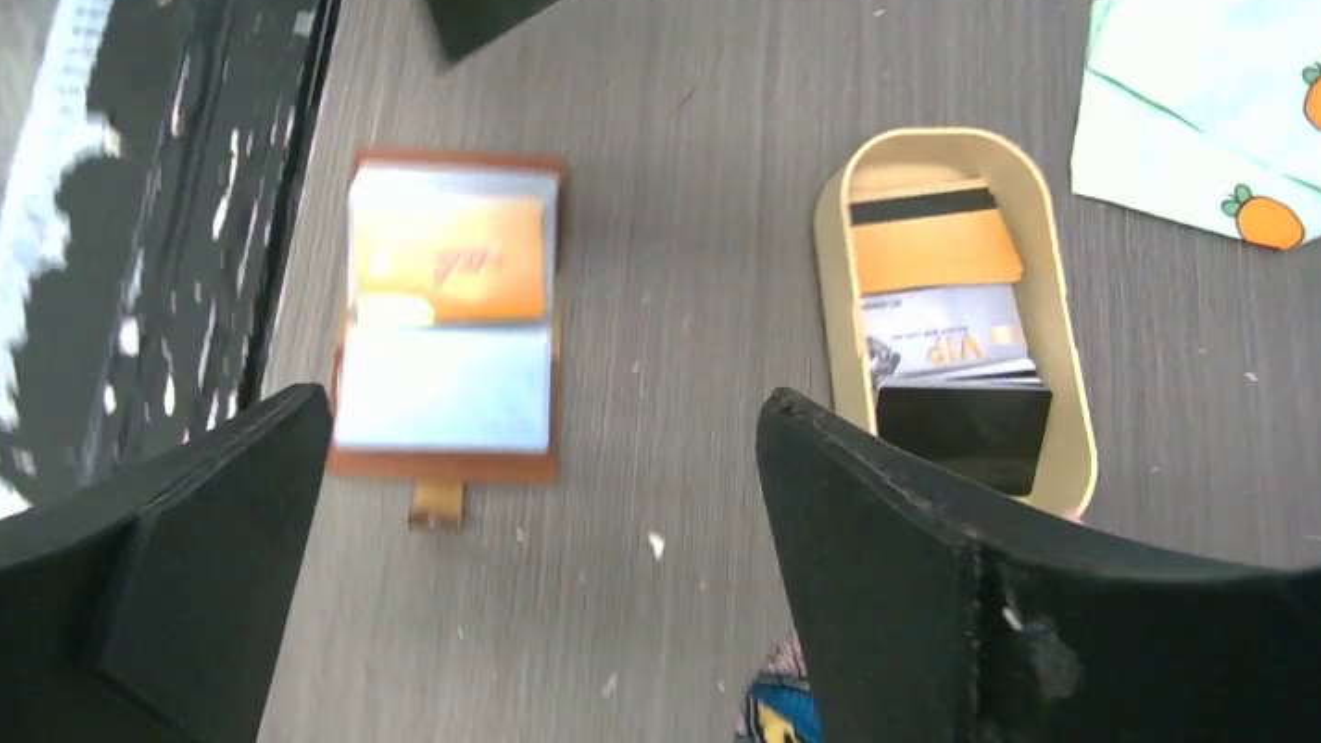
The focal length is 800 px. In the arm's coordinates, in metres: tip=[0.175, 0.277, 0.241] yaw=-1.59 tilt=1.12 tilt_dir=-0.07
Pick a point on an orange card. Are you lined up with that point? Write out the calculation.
Orange card: at (449, 251)
Spot straight below the gripper: (491, 464)
Offset right in the image ≈ -0.021 m
Offset up in the image ≈ 0.095 m
Image right, in the arm's axes = (cos(yaw), sin(yaw)) = (cos(-1.59), sin(-1.59)) = (-0.019, -1.000)
Image up, in the arm's axes = (-sin(yaw), cos(yaw)) = (1.000, -0.019)
Move = offset right × image right + offset up × image up = -0.021 × (-0.019, -1.000) + 0.095 × (1.000, -0.019) = (0.095, 0.019) m
Target = tip + move = (0.175, 0.277) + (0.095, 0.019) = (0.270, 0.296) m
Length of the move = √(0.095² + 0.019²) = 0.097 m
Lined up (within 0.02 m)? 0.097 ≥ 0.02, so no
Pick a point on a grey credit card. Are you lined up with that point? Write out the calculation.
Grey credit card: at (945, 330)
Spot straight below the gripper: (491, 464)
Offset right in the image ≈ 0.213 m
Offset up in the image ≈ 0.061 m
Image right, in the arm's axes = (cos(yaw), sin(yaw)) = (cos(-1.59), sin(-1.59)) = (-0.019, -1.000)
Image up, in the arm's axes = (-sin(yaw), cos(yaw)) = (1.000, -0.019)
Move = offset right × image right + offset up × image up = 0.213 × (-0.019, -1.000) + 0.061 × (1.000, -0.019) = (0.057, -0.214) m
Target = tip + move = (0.175, 0.277) + (0.057, -0.214) = (0.232, 0.063) m
Length of the move = √(0.057² + (-0.214)²) = 0.221 m
Lined up (within 0.02 m)? 0.221 ≥ 0.02, so no
